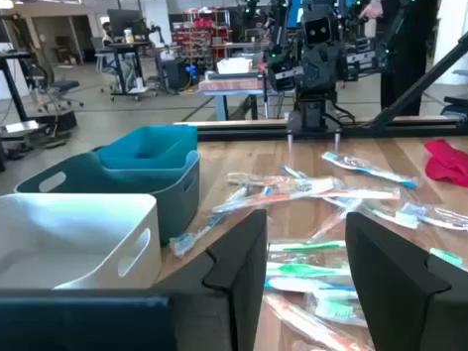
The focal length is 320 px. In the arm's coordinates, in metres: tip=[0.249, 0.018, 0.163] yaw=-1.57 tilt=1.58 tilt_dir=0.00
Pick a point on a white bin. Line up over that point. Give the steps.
White bin: pixel (46, 241)
Going straight down, the gripper lands: below the picture
Gap right in the picture ≈ -0.299 m
Gap up in the picture ≈ 0.238 m
Picture right, in the arm's axes = (cos(yaw), sin(yaw)) = (cos(-1.57), sin(-1.57)) = (0.001, -1.000)
Picture up, in the arm's axes = (-sin(yaw), cos(yaw)) = (1.000, 0.001)
Move = gap right × picture right + gap up × picture up = -0.299 × (0.001, -1.000) + 0.238 × (1.000, 0.001) = (0.238, 0.299) m
New position = tip + move = (0.249, 0.018) + (0.238, 0.299) = (0.487, 0.317) m
Distance to move = √(0.238² + 0.299²) = 0.382 m
Lined up before the move (within 0.02 m)? 0.382 ≥ 0.02, so no
